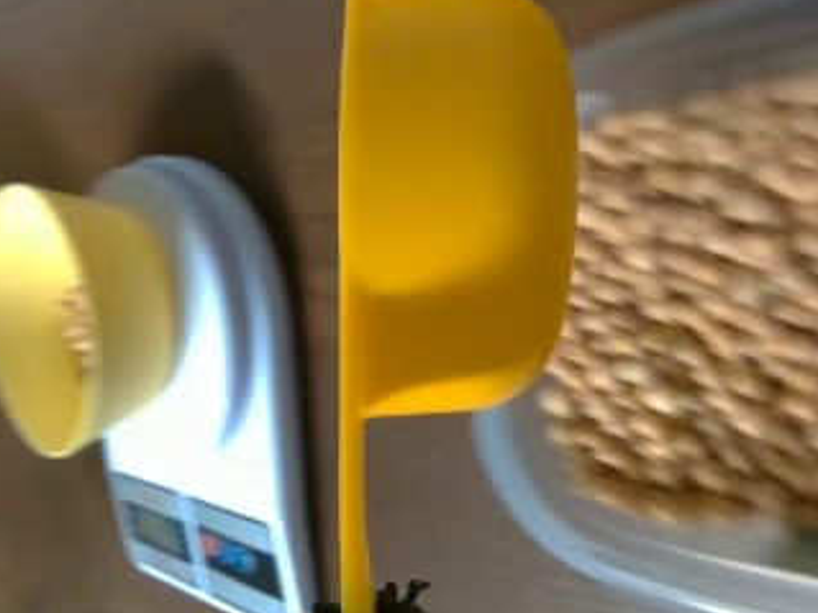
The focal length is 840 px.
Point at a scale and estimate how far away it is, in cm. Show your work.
Position in the image: (203, 452)
Edge pixels: (179, 157), (216, 607)
Apparent size = √((216 - 179)² + (607 - 157)²) = 452 px
Physical size ≈ 21.9 cm
Distance = focal length × physical size / apparent size = 840 × 21.9 / 452 = 40.7 cm
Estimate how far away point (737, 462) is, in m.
0.176
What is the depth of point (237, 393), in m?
0.349
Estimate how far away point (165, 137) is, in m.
0.412
